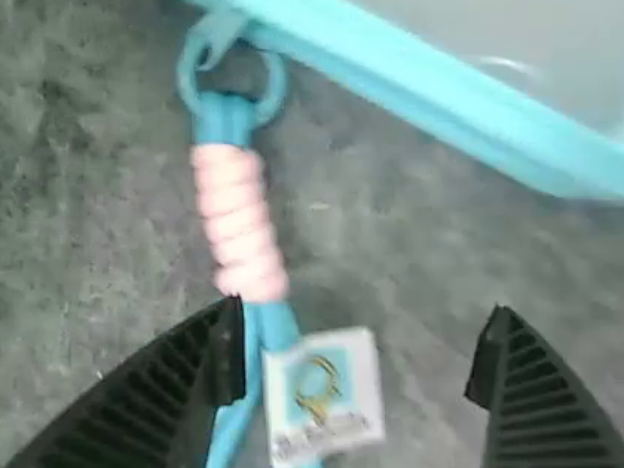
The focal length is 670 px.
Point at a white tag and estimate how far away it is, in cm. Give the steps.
Location: (324, 392)
Opposite edges: (266, 405), (381, 392)
Apparent size = √((381 − 266)² + (405 − 392)²) = 116 px
True size ≈ 2.8 cm
Distance from the camera = focal length × true size / apparent size = 670 × 2.8 / 116 = 16.2 cm
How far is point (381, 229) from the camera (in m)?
0.156
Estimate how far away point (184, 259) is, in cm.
15.5
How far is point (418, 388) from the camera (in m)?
0.165
